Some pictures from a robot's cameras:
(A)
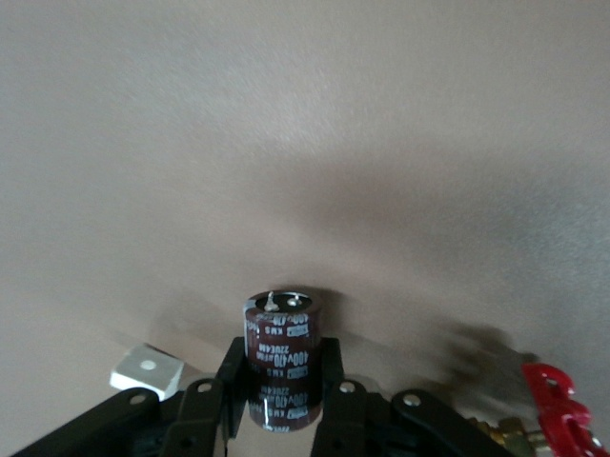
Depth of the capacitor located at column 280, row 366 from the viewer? It's roughly 0.135 m from the lens.
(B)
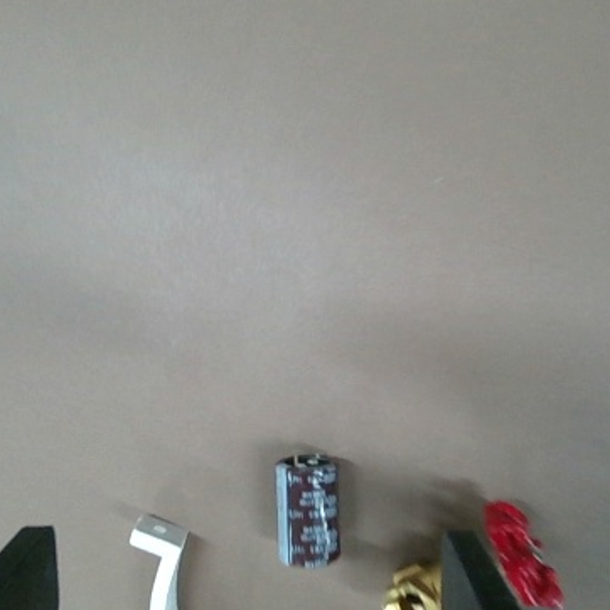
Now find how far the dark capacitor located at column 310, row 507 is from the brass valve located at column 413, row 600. Around 0.063 m, point to point.
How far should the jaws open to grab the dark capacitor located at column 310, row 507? Approximately 0.029 m.
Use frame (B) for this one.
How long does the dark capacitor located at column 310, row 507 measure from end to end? Around 0.051 m, longest side.
